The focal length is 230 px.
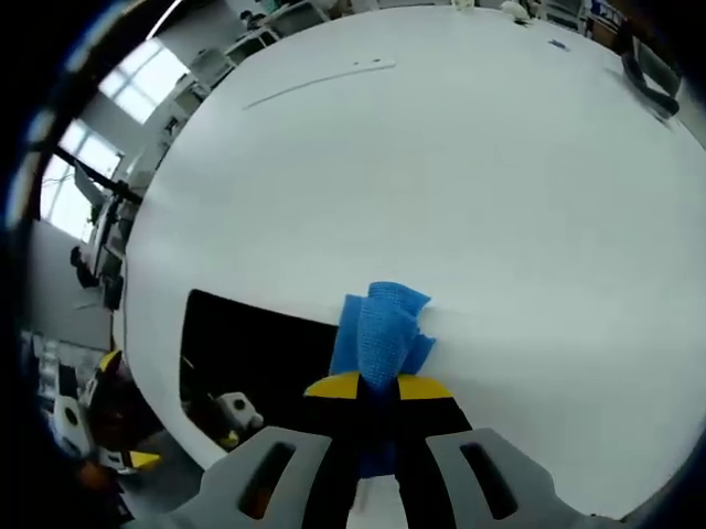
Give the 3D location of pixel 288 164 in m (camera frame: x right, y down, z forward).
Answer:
(-0.086, -0.112, 0.222)

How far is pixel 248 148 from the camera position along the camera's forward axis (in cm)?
26.4

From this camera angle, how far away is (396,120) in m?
0.198

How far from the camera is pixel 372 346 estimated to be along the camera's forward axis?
0.103m

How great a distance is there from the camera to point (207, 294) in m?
0.199

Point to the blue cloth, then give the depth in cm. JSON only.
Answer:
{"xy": [382, 325], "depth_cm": 10.4}

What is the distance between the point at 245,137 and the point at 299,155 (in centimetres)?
15.3

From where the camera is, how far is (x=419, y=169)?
0.175 metres

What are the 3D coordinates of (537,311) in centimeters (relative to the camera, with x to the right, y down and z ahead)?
(11.1, 2.8, 12.2)

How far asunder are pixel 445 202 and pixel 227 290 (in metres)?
0.211

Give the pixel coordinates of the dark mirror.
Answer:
(259,358)

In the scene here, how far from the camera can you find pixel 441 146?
0.576ft

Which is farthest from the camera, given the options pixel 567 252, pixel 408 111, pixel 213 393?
pixel 408 111

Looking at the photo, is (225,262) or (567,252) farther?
(225,262)

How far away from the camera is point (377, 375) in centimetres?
9.9

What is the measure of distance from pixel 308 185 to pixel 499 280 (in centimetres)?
17.9

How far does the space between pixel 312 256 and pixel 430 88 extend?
0.231 meters

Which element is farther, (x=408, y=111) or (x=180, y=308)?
(x=180, y=308)

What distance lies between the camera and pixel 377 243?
6.57 inches
